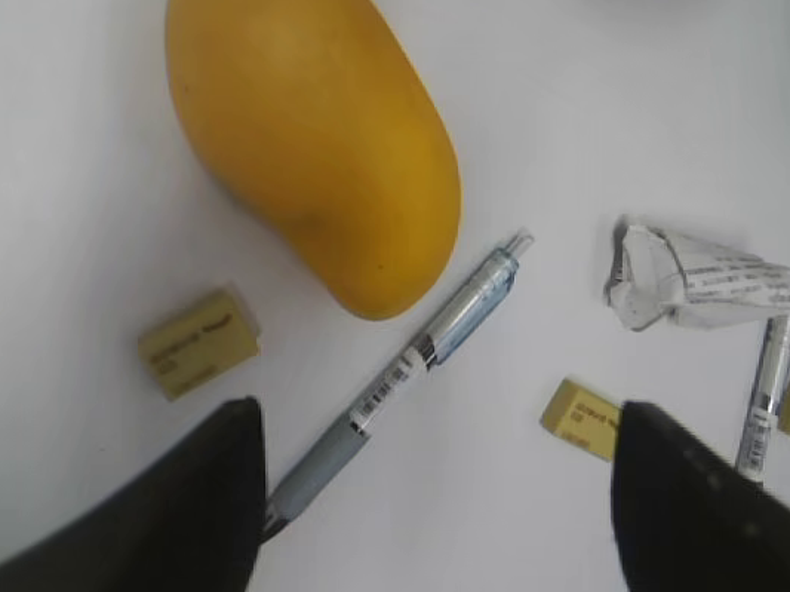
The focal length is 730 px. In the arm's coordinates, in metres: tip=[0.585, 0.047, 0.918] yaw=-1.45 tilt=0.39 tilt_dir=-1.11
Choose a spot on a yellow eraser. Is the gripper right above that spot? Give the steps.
Yellow eraser: pixel (209, 337)
Spot straight below the gripper: (281, 268)
Gap right in the picture ≈ -0.025 m
Gap up in the picture ≈ -0.018 m
Picture right, in the arm's axes = (cos(yaw), sin(yaw)) = (cos(-1.45), sin(-1.45)) = (0.121, -0.993)
Picture up, in the arm's axes = (-sin(yaw), cos(yaw)) = (0.993, 0.121)
Move = gap right × picture right + gap up × picture up = -0.025 × (0.121, -0.993) + (-0.018) × (0.993, 0.121) = (-0.021, 0.023) m
Goal = tip + move = (0.585, 0.047) + (-0.021, 0.023) = (0.564, 0.070) m
Length of the move = √((-0.021)² + 0.023²) = 0.031 m
Lined up (within 0.02 m)? 0.031 ≥ 0.02, so no
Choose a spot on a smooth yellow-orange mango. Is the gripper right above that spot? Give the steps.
Smooth yellow-orange mango: pixel (306, 107)
Spot straight below the gripper: (281, 268)
Gap right in the picture ≈ 0.000 m
Gap up in the picture ≈ 0.055 m
Picture right, in the arm's axes = (cos(yaw), sin(yaw)) = (cos(-1.45), sin(-1.45)) = (0.121, -0.993)
Picture up, in the arm's axes = (-sin(yaw), cos(yaw)) = (0.993, 0.121)
Move = gap right × picture right + gap up × picture up = 0.000 × (0.121, -0.993) + 0.055 × (0.993, 0.121) = (0.055, 0.007) m
Goal = tip + move = (0.585, 0.047) + (0.055, 0.007) = (0.640, 0.054) m
Length of the move = √(0.055² + 0.007²) = 0.055 m
Lined up (within 0.02 m)? 0.055 ≥ 0.02, so no
